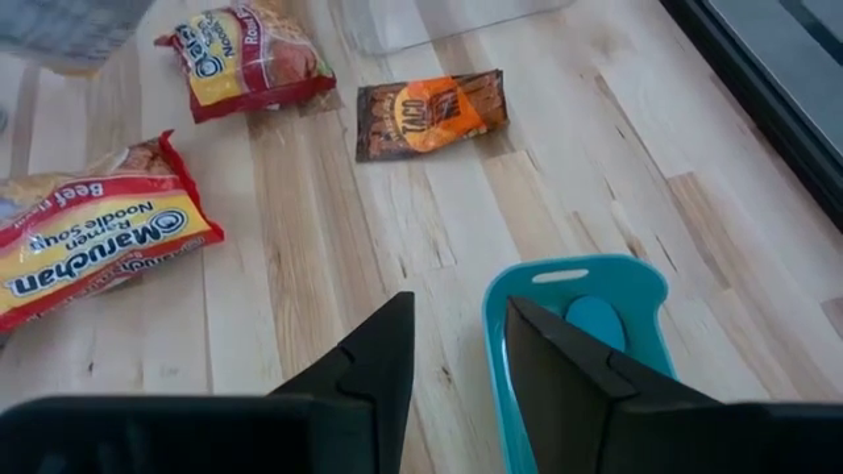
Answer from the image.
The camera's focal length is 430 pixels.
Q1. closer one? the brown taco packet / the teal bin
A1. The teal bin.

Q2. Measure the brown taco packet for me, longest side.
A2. About 12.1cm.

